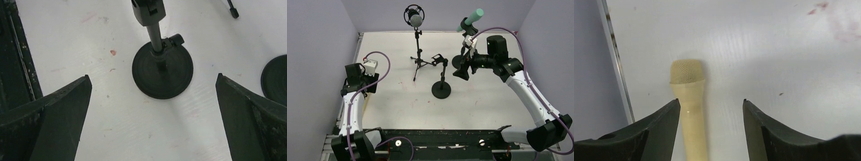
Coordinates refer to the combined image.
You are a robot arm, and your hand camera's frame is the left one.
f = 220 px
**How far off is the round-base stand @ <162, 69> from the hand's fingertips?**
26.1 centimeters

